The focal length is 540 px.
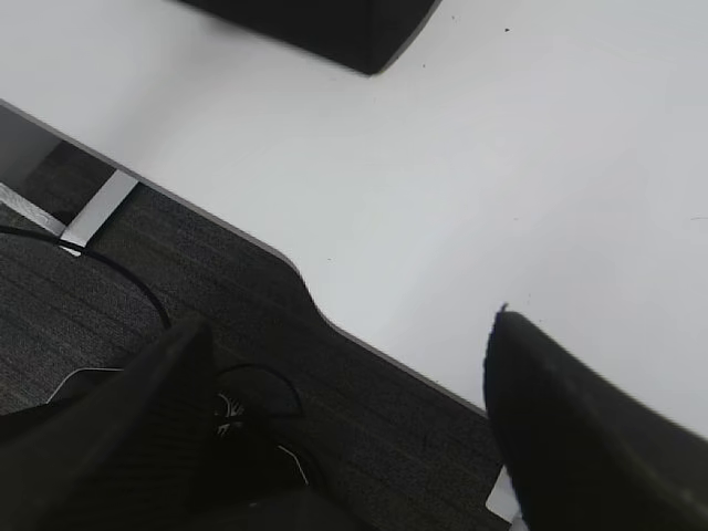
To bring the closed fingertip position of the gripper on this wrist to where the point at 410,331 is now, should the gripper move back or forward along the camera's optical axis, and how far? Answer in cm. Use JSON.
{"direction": "forward", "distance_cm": 22.0}

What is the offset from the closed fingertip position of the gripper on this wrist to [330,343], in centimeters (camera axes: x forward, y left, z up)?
(91.7, 4.9, -16.2)

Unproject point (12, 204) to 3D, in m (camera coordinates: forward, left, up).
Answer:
(1.182, 0.742, 0.089)

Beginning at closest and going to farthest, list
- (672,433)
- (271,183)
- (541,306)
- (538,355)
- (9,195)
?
(672,433), (538,355), (541,306), (271,183), (9,195)

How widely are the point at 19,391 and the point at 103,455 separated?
1.18m

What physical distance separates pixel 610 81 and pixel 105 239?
1.05m

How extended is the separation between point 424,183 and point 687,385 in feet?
0.67

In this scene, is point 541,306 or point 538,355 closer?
point 538,355

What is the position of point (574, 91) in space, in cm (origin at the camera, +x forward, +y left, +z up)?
(40.9, -16.3, 11.5)

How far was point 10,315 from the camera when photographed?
1.11 m

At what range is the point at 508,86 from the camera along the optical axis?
16.32 inches

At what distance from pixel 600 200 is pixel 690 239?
0.198 feet

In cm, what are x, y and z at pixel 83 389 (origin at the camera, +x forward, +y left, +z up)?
(91.8, 45.7, -24.2)

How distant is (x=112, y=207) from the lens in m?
1.17

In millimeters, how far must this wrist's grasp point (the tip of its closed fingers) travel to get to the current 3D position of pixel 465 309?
235

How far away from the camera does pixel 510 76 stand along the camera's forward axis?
0.42m

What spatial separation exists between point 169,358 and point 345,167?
30.7 cm

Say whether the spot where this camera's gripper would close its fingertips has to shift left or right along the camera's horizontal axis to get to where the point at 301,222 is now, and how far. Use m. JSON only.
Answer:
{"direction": "left", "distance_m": 0.037}

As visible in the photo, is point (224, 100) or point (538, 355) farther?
point (224, 100)

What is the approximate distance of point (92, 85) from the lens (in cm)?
43.6

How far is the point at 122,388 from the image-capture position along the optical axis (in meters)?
0.09

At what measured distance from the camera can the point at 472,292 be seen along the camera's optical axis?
34.9cm

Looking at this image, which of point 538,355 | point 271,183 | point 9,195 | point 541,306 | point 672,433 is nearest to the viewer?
point 672,433

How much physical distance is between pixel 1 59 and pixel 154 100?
14.6 cm

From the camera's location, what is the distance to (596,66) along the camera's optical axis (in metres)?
0.42

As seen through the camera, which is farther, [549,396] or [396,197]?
[396,197]

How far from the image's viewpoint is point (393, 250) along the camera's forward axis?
36.4 cm
